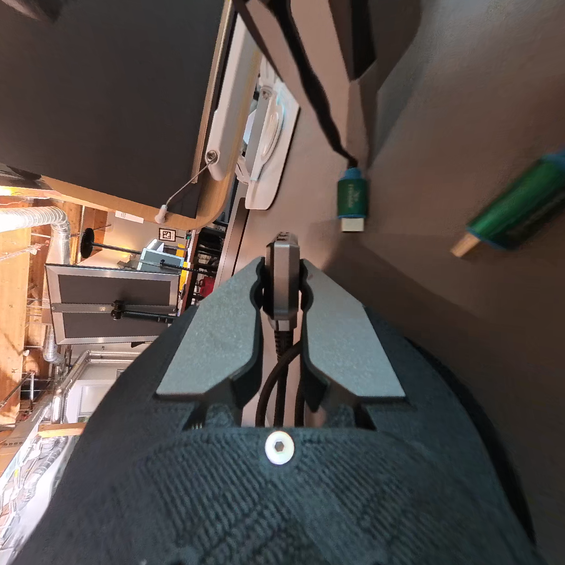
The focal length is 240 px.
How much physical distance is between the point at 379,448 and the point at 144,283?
759 mm

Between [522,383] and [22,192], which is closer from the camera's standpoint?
[522,383]

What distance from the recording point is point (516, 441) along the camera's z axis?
0.08m

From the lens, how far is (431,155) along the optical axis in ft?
0.40

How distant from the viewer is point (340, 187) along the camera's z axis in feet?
0.52

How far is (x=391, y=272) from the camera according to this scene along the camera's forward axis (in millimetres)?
133

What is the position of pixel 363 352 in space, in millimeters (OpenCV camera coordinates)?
(26, 22, 75)

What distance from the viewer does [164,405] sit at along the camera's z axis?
0.06m

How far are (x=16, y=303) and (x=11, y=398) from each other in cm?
189.5

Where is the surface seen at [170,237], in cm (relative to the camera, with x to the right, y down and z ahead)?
(-221.7, -88.5, 470.7)

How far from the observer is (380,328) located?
3.33 inches

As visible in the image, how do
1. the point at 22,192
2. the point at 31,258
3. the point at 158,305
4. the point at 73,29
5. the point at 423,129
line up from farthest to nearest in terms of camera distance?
the point at 31,258, the point at 22,192, the point at 158,305, the point at 73,29, the point at 423,129

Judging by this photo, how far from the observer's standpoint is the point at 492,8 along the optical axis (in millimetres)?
108

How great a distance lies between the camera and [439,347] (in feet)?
0.34

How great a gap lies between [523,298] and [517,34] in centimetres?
10.9

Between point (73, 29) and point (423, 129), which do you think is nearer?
point (423, 129)

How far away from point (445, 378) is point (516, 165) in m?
0.09
